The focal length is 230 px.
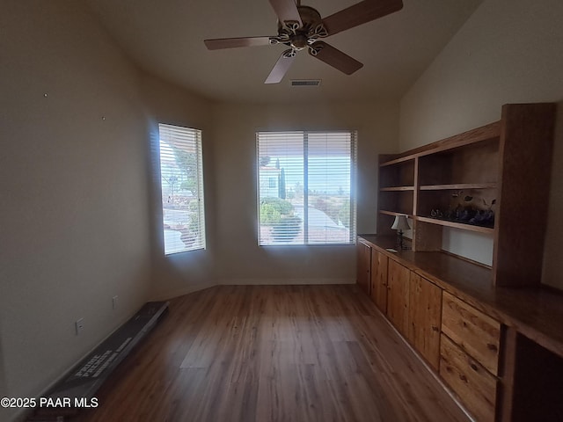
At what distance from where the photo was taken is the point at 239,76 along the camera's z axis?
288cm

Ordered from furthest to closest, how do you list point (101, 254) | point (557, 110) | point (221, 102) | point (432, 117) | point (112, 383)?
point (221, 102), point (432, 117), point (101, 254), point (112, 383), point (557, 110)

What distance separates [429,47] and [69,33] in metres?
3.40

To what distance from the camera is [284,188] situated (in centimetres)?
364

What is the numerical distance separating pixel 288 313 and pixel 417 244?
5.66 feet

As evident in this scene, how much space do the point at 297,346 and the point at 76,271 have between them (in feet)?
6.76

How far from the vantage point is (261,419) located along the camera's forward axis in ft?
4.83

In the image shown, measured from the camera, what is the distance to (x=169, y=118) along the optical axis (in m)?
3.09

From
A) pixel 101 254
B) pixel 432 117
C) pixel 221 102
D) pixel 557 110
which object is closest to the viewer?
pixel 557 110

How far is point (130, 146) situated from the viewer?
8.66ft

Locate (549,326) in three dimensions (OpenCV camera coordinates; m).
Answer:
(1.31, 0.56, 1.10)

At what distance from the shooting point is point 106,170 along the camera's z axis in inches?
88.5

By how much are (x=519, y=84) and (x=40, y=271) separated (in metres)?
3.75

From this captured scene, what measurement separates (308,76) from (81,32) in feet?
7.49

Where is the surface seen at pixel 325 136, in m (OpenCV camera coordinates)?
(0.69, -1.18, 3.60)

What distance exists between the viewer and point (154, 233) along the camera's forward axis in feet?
9.95

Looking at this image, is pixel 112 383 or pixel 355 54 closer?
pixel 112 383

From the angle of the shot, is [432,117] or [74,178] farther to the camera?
[432,117]

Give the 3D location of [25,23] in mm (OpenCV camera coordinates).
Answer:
(-1723, -1262, 1522)

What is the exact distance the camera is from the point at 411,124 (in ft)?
10.6

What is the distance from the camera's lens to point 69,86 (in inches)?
72.9

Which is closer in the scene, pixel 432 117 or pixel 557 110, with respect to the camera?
pixel 557 110

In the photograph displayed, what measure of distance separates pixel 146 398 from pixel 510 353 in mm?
2330
